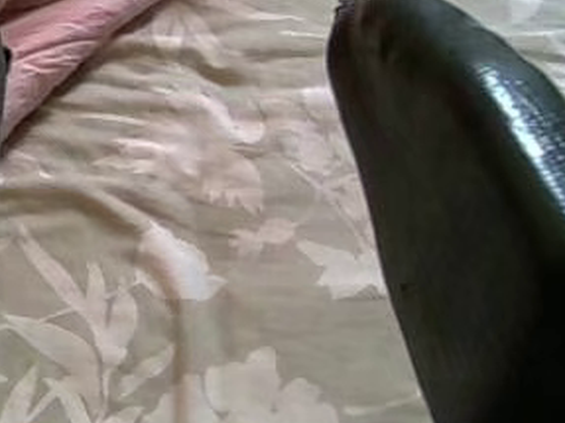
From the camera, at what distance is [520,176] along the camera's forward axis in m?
0.07

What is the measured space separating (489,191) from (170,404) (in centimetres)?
33.0

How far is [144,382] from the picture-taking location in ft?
1.25

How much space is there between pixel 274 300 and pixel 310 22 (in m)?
0.21

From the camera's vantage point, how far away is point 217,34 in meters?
0.52

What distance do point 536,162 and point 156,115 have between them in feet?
1.38

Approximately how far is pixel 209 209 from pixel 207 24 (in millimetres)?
149

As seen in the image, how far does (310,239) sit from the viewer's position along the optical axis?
44.0cm

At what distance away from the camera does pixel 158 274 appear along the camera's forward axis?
1.349 ft

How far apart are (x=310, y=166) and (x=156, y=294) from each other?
124 mm

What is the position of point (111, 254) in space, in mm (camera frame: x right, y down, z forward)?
(-93, 23, 413)

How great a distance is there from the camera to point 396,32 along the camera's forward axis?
0.08 meters

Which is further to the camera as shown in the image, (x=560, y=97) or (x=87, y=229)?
(x=87, y=229)

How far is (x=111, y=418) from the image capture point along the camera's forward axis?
0.37 m

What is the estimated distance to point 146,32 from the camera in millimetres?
507

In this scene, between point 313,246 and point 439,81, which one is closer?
point 439,81

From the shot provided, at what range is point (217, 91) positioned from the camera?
1.605 ft

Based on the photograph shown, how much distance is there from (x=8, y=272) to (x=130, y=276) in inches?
2.53

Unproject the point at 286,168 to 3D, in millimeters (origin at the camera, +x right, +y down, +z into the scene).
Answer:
(0, -26, 464)

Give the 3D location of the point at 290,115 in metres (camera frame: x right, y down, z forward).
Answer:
(0.003, -0.060, 0.487)

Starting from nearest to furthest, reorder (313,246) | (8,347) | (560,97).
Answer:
1. (560,97)
2. (8,347)
3. (313,246)

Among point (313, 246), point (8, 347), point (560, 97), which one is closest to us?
point (560, 97)
